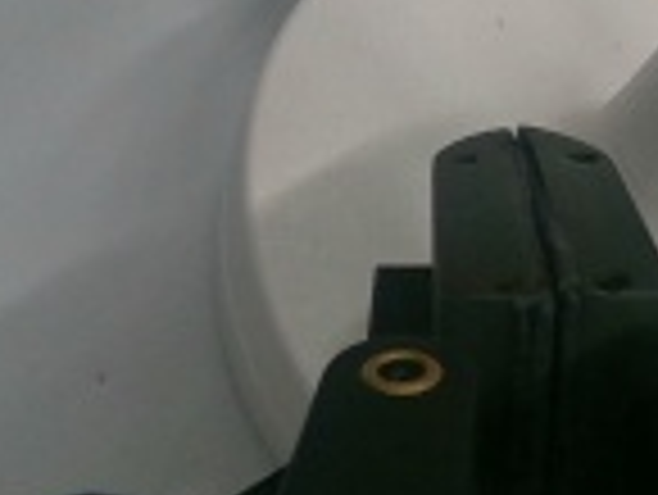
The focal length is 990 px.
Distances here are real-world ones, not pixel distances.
Euclidean the point at (469, 329)–the point at (283, 138):
5 cm
sensor-to-point at (469, 329) distance:
8 cm
estimated depth of the point at (524, 397):
8 cm
the point at (283, 138) range from camera:
12 cm
the point at (351, 424) or the point at (161, 429) nearer camera:
the point at (351, 424)
distance from camera to the point at (102, 120):
15 cm
the point at (65, 265) depth from viewpoint:
14 cm
point-to-point distance the point at (65, 265)–the point at (351, 424):
8 cm
